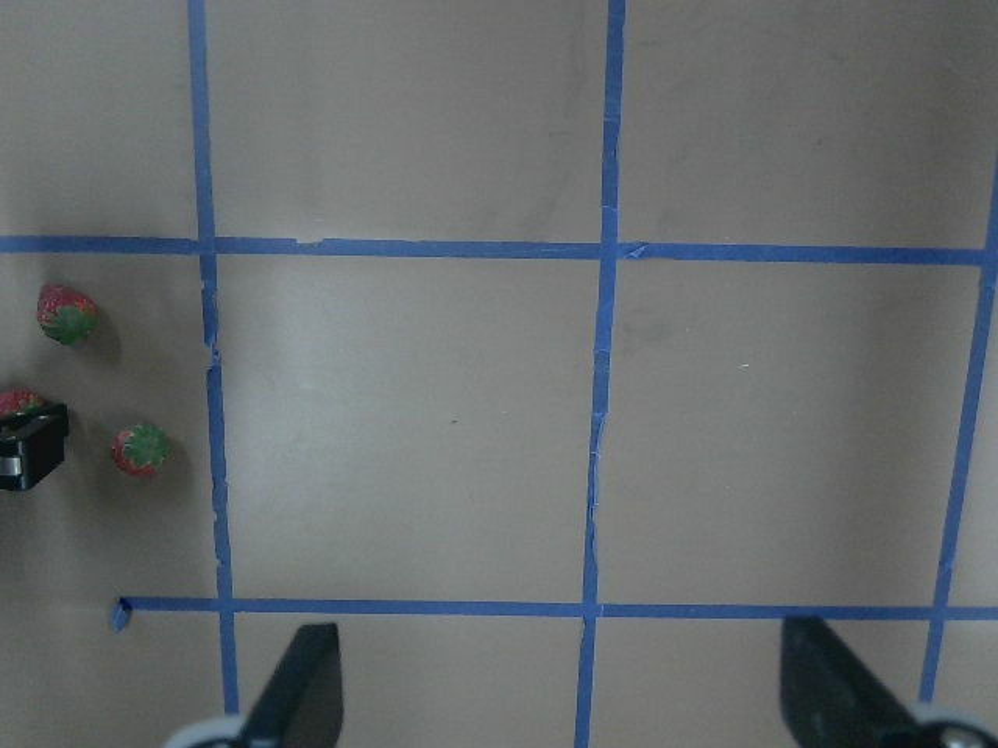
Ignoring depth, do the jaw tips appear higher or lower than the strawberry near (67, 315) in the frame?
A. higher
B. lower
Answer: B.
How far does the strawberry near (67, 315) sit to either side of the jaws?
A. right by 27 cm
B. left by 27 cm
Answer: B.
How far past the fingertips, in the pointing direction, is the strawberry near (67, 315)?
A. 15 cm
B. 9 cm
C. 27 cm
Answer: C.
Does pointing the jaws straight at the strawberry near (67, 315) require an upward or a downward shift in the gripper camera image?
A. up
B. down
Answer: A.
